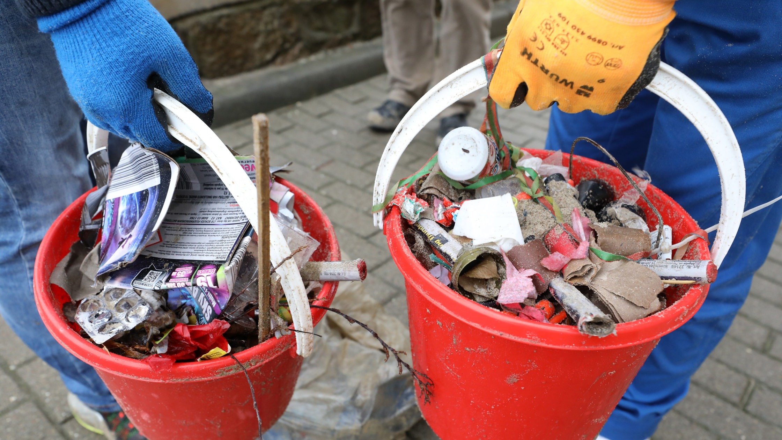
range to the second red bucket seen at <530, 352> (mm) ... 522
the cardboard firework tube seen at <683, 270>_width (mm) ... 17
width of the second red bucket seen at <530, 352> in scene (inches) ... 10.4
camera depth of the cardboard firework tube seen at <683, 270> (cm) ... 54.8
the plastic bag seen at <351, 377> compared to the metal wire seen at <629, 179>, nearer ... metal wire
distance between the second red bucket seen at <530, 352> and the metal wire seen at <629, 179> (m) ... 0.219
